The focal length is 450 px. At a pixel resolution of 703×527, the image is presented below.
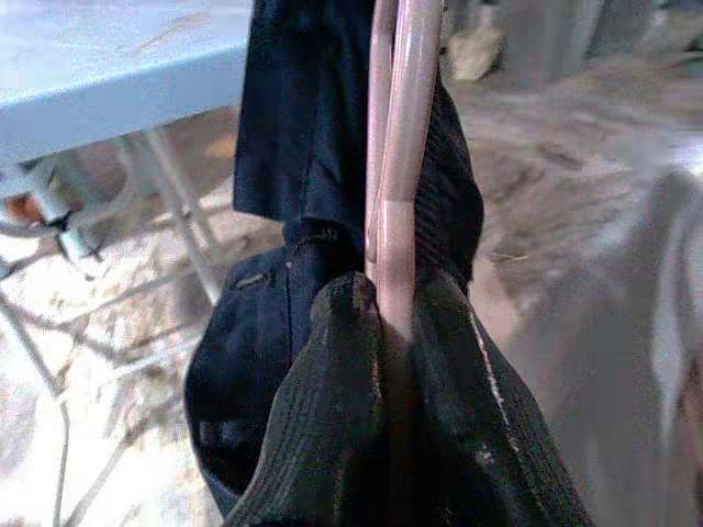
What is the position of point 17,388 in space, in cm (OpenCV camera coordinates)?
(-77.3, 29.9, 102.2)

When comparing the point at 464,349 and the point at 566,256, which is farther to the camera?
the point at 566,256

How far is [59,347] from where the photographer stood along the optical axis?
1094 millimetres

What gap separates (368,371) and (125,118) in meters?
0.318

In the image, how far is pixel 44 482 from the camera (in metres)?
0.859

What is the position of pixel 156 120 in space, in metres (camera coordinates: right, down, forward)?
(-0.142, -0.101, 0.322)

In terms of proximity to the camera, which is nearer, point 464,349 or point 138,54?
point 464,349

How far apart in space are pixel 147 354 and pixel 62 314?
323 millimetres

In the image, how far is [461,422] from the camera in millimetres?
57

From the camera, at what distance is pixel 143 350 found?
1057 millimetres

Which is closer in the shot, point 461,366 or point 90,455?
point 461,366

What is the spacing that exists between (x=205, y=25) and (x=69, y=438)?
92.0 cm

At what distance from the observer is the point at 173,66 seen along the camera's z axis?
30.3cm

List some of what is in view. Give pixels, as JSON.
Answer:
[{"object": "pink hanger", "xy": [402, 131]}]

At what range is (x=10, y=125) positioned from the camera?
28.8 cm

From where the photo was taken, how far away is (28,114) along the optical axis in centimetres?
28.9

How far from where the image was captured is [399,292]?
0.261ft

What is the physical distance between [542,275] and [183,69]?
0.985 m
